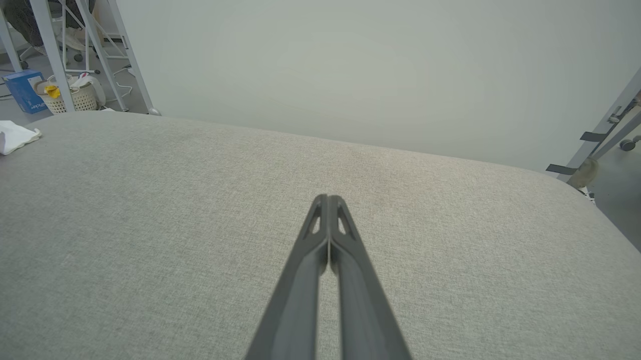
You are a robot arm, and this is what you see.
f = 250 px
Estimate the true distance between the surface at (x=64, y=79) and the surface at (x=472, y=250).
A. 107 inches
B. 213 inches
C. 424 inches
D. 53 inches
D

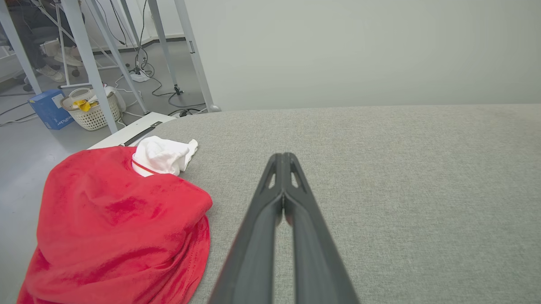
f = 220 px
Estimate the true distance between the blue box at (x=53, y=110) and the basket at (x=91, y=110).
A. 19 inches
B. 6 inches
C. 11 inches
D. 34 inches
C

